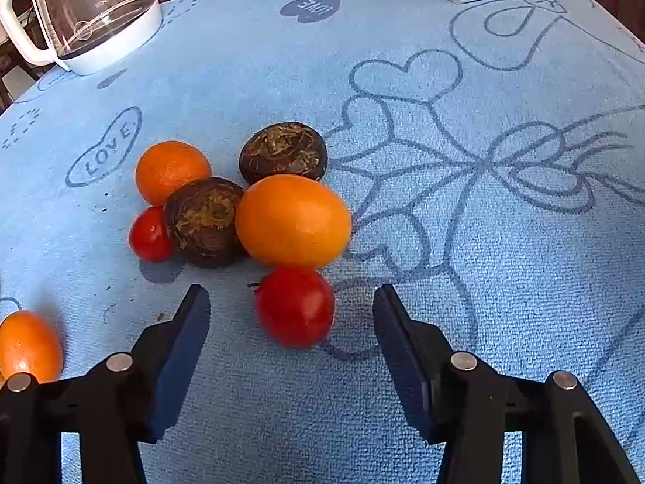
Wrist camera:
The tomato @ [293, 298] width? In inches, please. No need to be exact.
about 1 inch

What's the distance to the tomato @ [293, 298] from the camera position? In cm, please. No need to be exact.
about 12 centimetres

